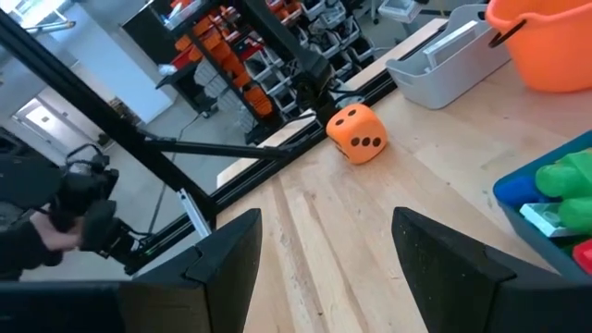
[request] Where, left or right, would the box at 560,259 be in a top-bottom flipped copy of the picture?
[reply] right
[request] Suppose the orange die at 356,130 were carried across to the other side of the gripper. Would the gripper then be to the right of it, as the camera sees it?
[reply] yes
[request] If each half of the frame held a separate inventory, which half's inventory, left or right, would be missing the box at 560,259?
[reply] left
